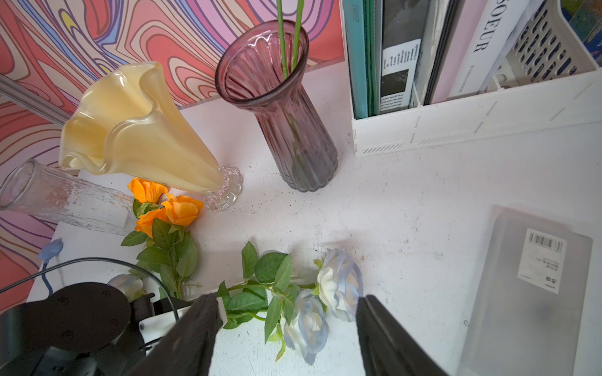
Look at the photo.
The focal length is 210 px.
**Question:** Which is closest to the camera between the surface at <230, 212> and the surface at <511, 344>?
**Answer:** surface at <511, 344>

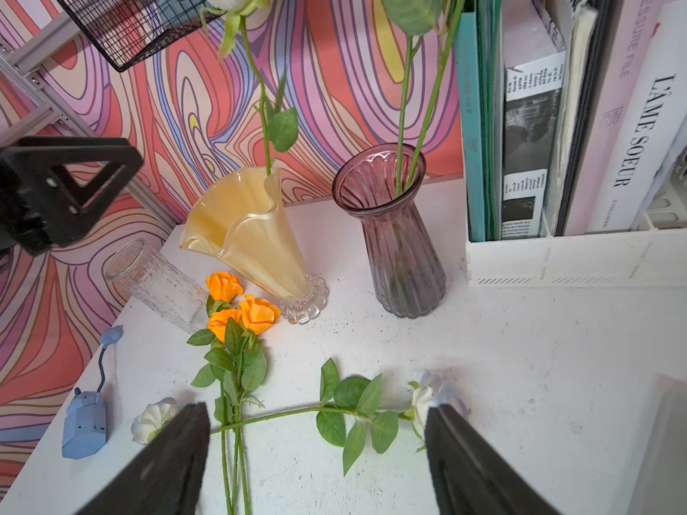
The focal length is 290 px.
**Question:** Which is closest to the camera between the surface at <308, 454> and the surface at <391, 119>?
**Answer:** surface at <308, 454>

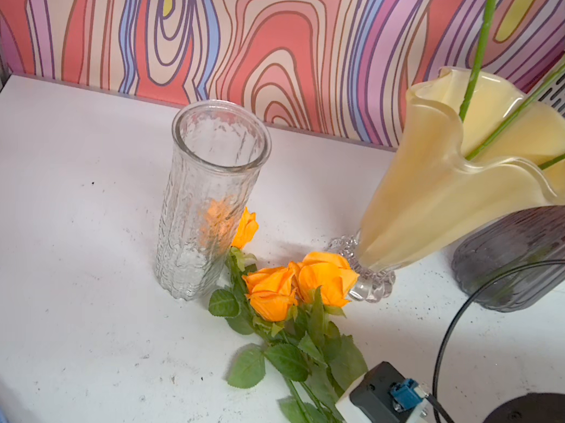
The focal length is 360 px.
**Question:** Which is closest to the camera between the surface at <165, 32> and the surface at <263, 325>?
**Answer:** surface at <263, 325>

